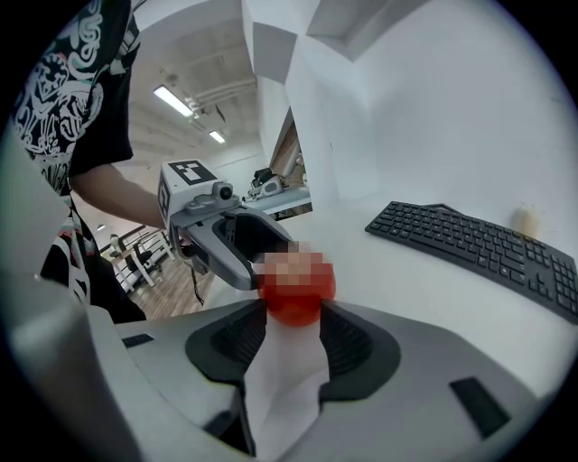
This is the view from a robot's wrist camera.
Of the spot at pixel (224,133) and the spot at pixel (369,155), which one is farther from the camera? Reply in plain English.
The spot at pixel (224,133) is the more distant one.
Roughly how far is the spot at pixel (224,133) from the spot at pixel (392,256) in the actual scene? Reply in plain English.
About 243.5 inches.
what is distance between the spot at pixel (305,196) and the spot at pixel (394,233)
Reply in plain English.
Somewhere around 35.5 inches.
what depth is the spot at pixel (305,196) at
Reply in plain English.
The spot at pixel (305,196) sits about 42.1 inches away.
